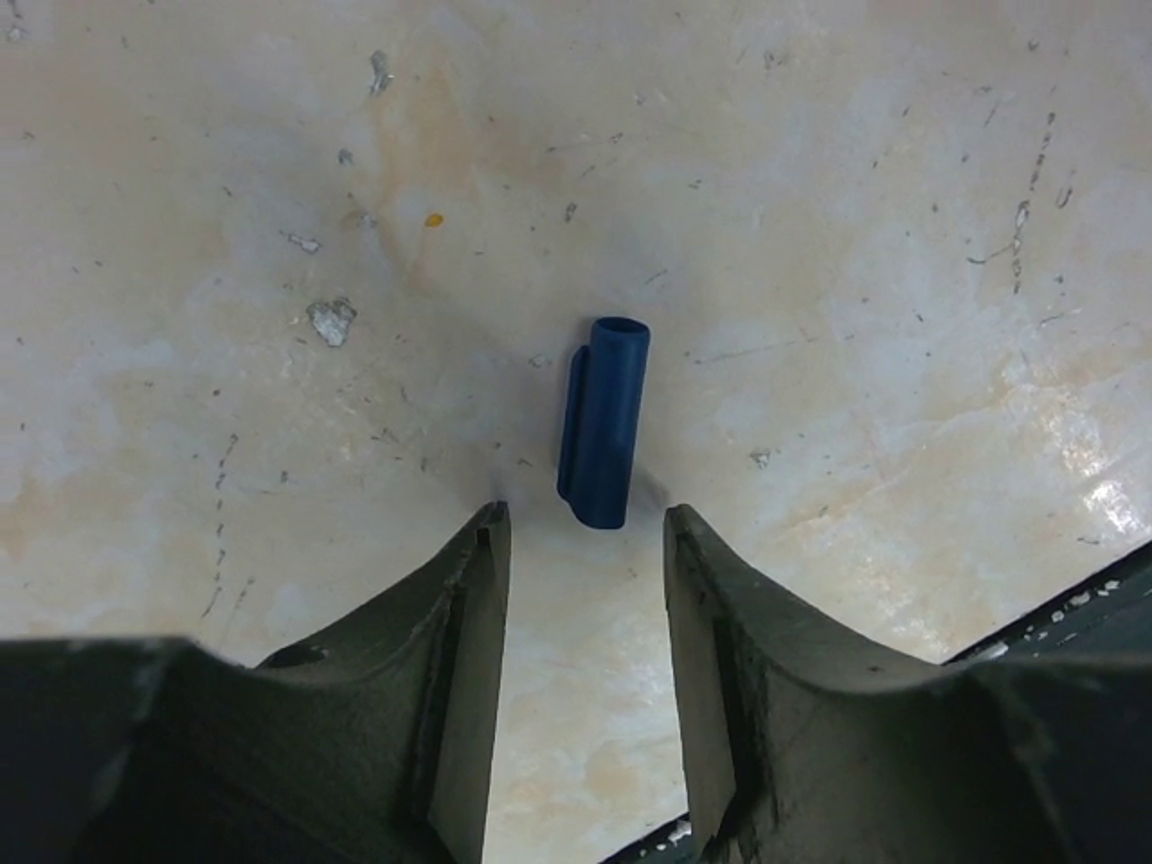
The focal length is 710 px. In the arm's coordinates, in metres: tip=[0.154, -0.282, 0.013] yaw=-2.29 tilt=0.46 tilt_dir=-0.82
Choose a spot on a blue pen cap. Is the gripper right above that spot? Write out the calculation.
Blue pen cap: pixel (603, 423)
Going straight down, the gripper lands at: (589, 523)
Error right in the picture ≈ 0.003 m
Error up in the picture ≈ 0.025 m
Picture right, in the arm's axes = (cos(yaw), sin(yaw)) = (cos(-2.29), sin(-2.29)) = (-0.659, -0.752)
Picture up, in the arm's axes = (-sin(yaw), cos(yaw)) = (0.752, -0.659)
Move = error right × picture right + error up × picture up = 0.003 × (-0.659, -0.752) + 0.025 × (0.752, -0.659) = (0.017, -0.019) m
Target = tip + move = (0.154, -0.282) + (0.017, -0.019) = (0.171, -0.301) m
Length of the move = √(0.017² + (-0.019)²) = 0.025 m
Lined up (within 0.02 m)? 0.025 ≥ 0.02, so no
